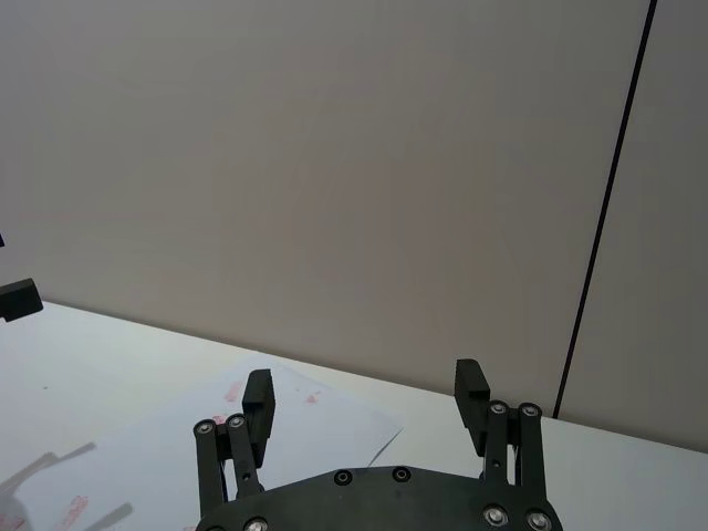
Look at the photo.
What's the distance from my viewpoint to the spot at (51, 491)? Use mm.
339 mm
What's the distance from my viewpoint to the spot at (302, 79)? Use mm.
434 mm
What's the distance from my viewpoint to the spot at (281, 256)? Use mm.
497 mm
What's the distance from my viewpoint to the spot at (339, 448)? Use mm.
394 mm
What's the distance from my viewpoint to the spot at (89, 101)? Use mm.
507 mm
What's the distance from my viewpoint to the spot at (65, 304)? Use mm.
616 mm
